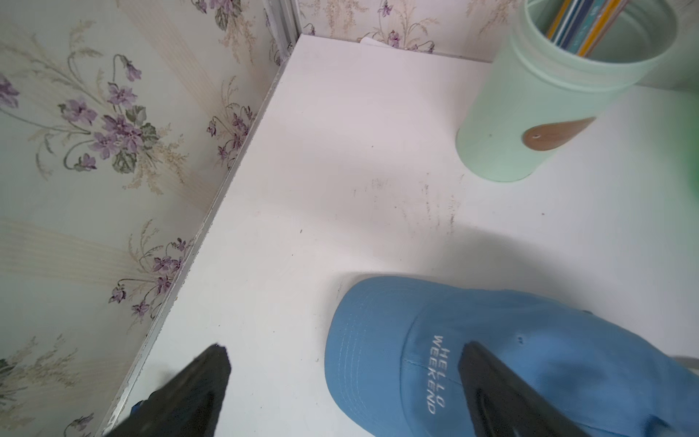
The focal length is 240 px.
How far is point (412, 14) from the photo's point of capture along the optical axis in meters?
0.387

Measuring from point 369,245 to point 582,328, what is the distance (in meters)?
0.189

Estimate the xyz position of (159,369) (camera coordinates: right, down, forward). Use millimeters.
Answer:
(-205, 159, 270)

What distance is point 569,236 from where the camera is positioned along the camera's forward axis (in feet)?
0.921

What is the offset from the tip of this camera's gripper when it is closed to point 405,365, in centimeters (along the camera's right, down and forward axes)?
(5.0, 6.6, 10.9)

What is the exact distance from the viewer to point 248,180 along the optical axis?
0.342 m

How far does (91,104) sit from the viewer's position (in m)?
0.222

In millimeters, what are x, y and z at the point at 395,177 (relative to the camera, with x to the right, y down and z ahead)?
(67, -47, 325)

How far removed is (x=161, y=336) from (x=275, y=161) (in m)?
0.240

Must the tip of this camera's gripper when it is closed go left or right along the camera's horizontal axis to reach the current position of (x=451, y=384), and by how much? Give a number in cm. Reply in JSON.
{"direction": "right", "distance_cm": 7.3}

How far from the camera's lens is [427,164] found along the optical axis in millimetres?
327

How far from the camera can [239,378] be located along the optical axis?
0.856ft

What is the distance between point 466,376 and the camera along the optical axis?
9.1 centimetres

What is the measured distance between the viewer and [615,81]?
6.94 inches

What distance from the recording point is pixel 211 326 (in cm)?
28.1

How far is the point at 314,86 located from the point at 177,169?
0.748ft

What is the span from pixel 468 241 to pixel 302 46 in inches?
15.56

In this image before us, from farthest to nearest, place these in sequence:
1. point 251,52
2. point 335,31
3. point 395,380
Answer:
1. point 335,31
2. point 251,52
3. point 395,380

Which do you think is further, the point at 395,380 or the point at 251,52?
the point at 251,52

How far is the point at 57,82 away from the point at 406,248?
348 mm

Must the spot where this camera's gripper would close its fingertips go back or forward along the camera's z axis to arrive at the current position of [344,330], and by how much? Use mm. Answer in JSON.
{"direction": "forward", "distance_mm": 139}

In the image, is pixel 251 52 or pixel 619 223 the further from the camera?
pixel 251 52

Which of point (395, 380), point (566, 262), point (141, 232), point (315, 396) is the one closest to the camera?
point (395, 380)

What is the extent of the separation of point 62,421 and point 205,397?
13.53 inches

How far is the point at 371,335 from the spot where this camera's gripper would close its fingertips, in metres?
0.142

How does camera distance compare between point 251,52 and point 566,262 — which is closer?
point 566,262

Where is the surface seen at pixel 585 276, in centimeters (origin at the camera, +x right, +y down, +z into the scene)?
(26.0, 6.2, 26.5)
